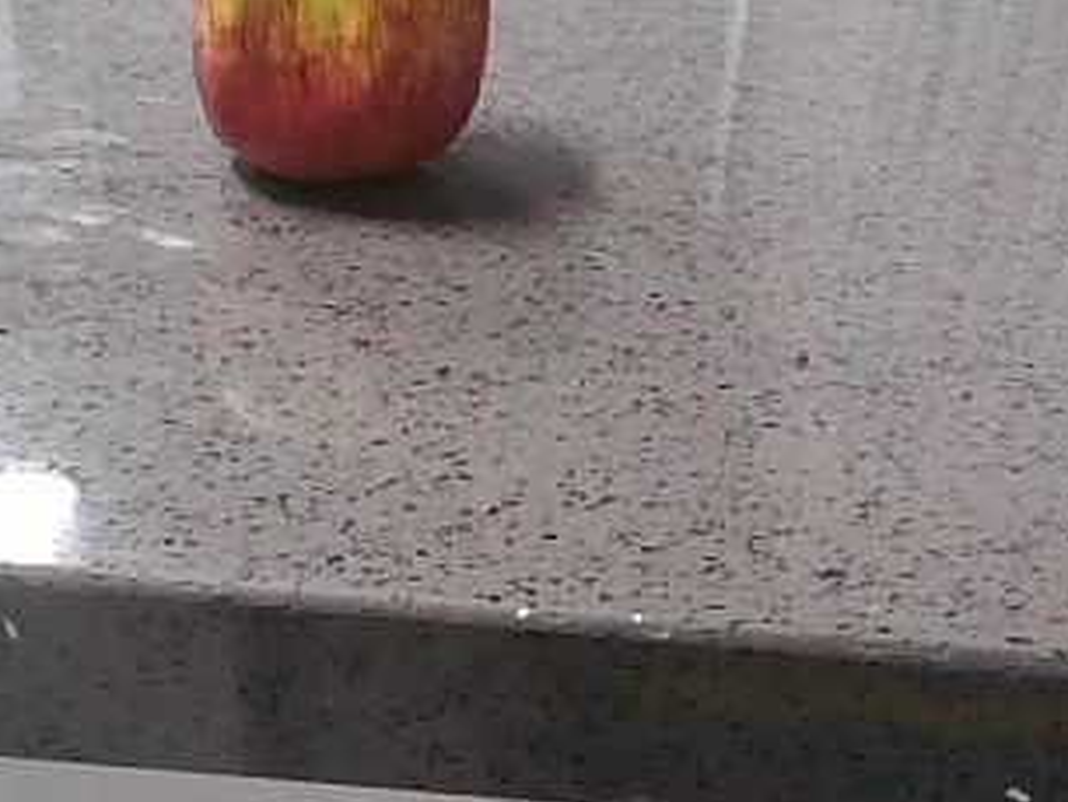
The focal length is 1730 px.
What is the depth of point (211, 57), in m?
0.380
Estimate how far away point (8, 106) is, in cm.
42.8
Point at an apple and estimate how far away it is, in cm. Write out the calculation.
Pixel: (344, 19)
Edges: (194, 22), (488, 22)
Size in the image = 488 − 194 = 294 px
Actual size ≈ 6.4 cm
Depth = focal length × actual size ÷ size in the image = 1730 × 6.4 ÷ 294 = 37.7 cm
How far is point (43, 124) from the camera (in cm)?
42.0
